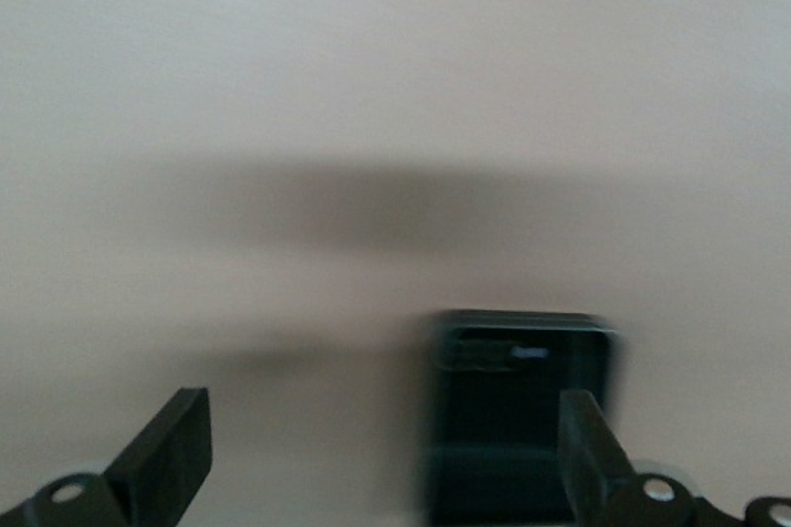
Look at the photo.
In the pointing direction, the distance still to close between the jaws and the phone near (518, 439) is 5.9 cm.
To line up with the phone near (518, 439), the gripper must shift right.
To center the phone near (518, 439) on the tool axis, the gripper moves 4.7 cm to the right and 4.3 cm down.
